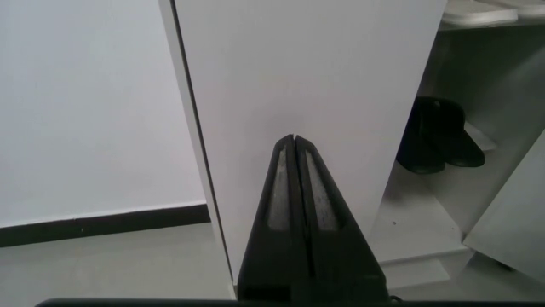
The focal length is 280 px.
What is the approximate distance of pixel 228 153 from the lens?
0.26 metres

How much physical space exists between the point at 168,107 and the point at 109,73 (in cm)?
10.3

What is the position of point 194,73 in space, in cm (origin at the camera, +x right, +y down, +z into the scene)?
(-5.8, -6.2, 21.1)

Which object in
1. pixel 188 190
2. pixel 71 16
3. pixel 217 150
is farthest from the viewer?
pixel 188 190

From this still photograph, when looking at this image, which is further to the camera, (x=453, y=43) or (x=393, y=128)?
(x=453, y=43)

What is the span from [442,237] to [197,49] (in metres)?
0.53

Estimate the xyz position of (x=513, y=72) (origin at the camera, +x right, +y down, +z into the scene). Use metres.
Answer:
(0.339, -0.118, 0.388)

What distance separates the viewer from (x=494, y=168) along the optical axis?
16.95 inches

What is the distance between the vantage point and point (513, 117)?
39.4 cm

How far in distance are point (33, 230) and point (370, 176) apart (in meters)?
0.72

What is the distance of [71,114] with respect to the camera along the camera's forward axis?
1.584 ft

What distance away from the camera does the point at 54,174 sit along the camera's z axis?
1.805ft

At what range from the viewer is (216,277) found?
1.914 ft

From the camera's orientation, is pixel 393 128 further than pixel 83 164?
No

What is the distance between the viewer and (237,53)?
0.21m

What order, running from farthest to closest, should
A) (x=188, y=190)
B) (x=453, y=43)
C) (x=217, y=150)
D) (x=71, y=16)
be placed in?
(x=188, y=190) > (x=453, y=43) > (x=71, y=16) > (x=217, y=150)

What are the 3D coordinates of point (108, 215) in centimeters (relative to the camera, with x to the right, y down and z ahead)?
(-36.4, 13.2, 62.6)

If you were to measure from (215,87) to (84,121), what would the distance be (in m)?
0.39

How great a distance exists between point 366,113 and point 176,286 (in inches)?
20.36

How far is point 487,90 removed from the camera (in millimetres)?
434

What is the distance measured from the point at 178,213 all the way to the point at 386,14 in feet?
1.90

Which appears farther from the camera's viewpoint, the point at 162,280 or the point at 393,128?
the point at 162,280

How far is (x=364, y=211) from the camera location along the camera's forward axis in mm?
357
